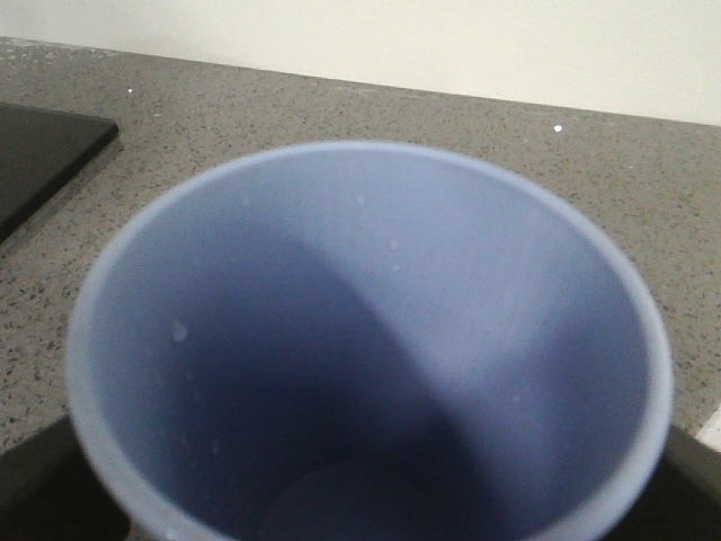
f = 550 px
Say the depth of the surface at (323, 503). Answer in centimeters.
14.0cm
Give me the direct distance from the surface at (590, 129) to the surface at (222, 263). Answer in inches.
12.3in
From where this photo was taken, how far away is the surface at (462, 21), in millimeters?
346mm
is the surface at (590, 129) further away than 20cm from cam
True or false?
true
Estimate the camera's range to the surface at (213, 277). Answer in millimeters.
93mm
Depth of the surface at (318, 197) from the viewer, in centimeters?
9.9cm
